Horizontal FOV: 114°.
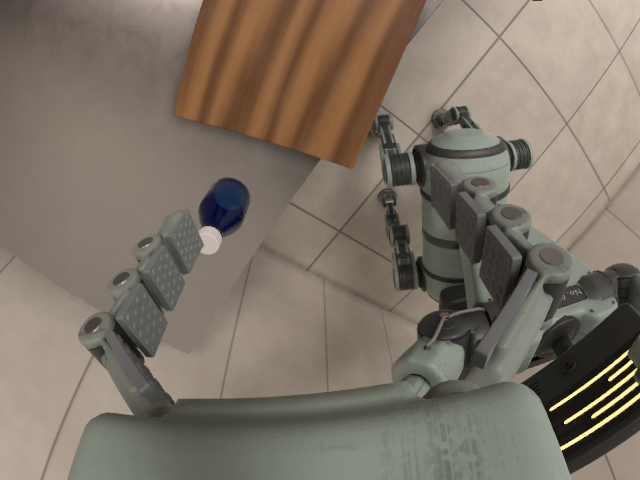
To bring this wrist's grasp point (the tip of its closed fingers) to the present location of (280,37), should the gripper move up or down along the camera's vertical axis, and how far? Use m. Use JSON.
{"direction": "up", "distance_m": 0.229}

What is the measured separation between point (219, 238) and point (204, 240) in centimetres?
1.9

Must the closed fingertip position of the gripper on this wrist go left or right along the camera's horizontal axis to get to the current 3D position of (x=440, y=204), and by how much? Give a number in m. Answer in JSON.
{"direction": "right", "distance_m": 0.058}

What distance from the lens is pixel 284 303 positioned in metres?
1.423

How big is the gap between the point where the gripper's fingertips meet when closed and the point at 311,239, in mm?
1457

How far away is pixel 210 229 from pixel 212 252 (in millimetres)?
29

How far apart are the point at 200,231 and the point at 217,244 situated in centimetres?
2.6

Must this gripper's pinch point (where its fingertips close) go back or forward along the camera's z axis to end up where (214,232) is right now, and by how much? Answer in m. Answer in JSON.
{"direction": "forward", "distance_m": 0.219}

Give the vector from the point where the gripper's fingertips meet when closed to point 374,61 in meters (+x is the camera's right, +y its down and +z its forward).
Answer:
(0.073, -0.205, 0.203)

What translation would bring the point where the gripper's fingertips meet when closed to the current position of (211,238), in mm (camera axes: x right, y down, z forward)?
(-123, 15, 214)

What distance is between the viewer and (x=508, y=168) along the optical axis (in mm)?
719

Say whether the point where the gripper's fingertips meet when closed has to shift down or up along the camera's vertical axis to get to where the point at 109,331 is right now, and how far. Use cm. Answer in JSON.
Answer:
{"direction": "down", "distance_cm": 4.5}

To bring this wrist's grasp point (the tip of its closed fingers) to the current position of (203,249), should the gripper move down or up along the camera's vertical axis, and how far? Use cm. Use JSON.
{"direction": "down", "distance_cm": 2.8}

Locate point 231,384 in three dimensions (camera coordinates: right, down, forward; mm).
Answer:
(-294, 479, 964)

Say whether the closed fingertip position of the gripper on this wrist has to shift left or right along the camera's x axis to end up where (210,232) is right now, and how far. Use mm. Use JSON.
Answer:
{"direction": "left", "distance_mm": 124}

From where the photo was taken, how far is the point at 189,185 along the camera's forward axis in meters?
0.463

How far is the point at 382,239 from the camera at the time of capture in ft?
5.288

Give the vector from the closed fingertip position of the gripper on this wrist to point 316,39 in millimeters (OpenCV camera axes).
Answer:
(1, -226, 188)

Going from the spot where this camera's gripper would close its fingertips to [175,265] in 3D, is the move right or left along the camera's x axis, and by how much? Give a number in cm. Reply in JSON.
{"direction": "left", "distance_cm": 5.7}

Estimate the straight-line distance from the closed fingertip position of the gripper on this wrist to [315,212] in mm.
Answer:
1376
